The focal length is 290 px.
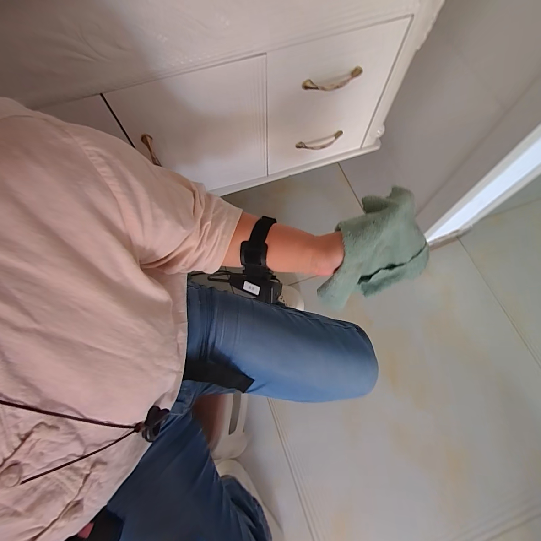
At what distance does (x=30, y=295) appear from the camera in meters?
0.175

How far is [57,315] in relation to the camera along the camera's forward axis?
0.189 m

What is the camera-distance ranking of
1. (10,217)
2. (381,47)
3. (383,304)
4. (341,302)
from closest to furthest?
(10,217), (341,302), (381,47), (383,304)

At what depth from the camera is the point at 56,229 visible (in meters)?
0.179

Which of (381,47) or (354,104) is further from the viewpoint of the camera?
(354,104)

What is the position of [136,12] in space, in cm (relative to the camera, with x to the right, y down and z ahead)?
(-15.7, -30.4, 34.7)

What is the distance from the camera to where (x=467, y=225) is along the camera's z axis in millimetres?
928

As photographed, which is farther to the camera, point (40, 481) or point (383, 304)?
point (383, 304)

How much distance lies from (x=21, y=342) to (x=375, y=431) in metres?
0.959

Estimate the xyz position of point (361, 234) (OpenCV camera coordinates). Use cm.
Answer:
(10.0, -3.9, 32.2)

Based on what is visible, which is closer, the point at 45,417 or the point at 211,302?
the point at 45,417

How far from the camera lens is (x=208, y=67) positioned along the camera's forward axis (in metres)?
0.444

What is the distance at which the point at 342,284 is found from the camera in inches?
15.12

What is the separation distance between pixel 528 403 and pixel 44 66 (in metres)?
1.249

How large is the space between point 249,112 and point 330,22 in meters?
0.184

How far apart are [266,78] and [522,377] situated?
1.006 m

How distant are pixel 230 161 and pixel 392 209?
431mm

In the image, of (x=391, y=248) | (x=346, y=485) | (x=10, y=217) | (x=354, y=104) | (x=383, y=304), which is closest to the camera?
(x=10, y=217)

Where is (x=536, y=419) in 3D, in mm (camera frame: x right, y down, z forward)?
(714, 402, 793)

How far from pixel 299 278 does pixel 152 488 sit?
0.696 metres

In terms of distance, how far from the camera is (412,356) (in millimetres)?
962

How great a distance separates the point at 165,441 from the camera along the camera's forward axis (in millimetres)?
467

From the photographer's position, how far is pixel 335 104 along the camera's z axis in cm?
59.7
